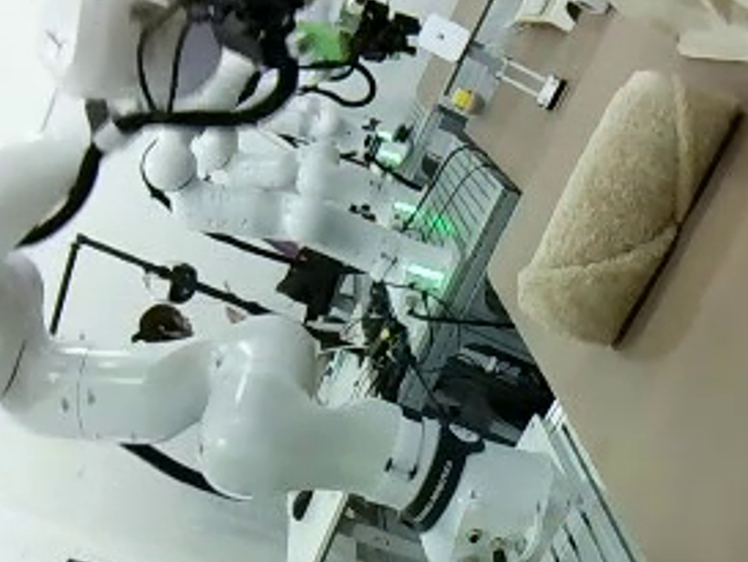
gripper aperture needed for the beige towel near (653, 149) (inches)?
3.4 inches.

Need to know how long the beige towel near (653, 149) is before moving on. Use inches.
8.0 inches.

